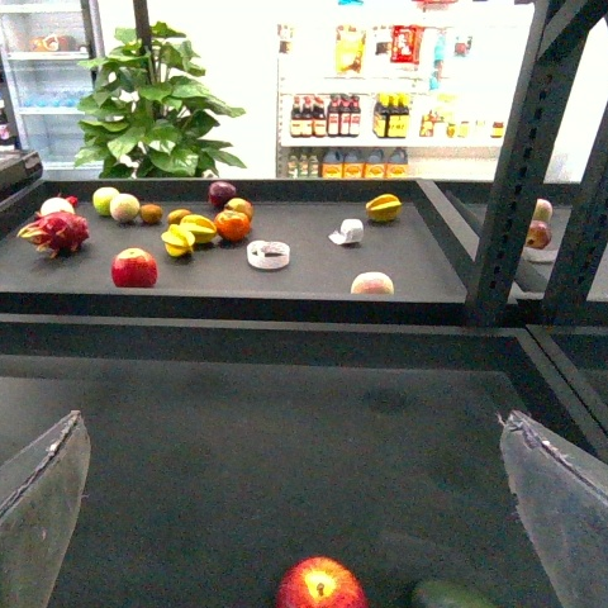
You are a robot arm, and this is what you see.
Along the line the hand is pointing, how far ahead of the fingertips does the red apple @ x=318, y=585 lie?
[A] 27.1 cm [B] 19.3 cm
[B]
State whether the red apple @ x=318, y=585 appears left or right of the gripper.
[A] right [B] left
[A]
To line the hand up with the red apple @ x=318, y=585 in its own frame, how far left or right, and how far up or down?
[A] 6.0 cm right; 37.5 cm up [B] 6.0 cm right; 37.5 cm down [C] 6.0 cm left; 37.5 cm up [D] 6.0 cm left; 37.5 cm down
[B]
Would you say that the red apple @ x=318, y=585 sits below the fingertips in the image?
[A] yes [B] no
[A]
